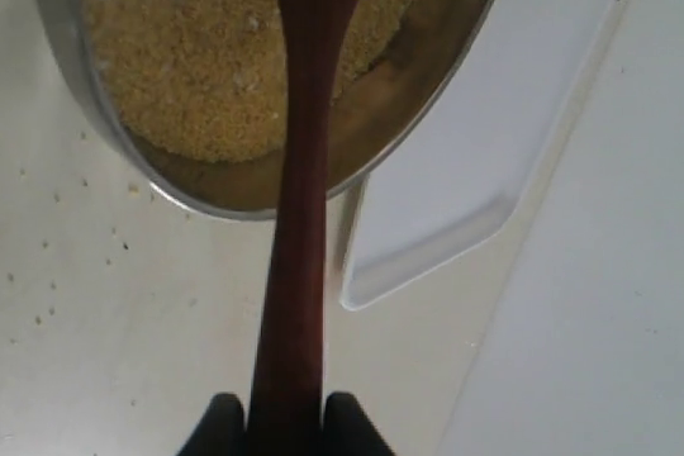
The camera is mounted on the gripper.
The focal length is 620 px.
If the wooden spoon @ x=297, y=248 started tipping sideways toward the millet @ x=188, y=71, which side of the wooden spoon @ x=297, y=248, right or left as the camera sees it, would need a brace? left
Nudge the wooden spoon @ x=297, y=248 a little rightward in the picture: are the millet @ x=188, y=71 and the wooden spoon @ x=297, y=248 then closer together or further apart? further apart
Suppose a robot must pull the tray @ x=452, y=186, not push it, so it ends up further off-centre in the image. Which side of the tray @ x=452, y=186 should the gripper hold, right or left? right
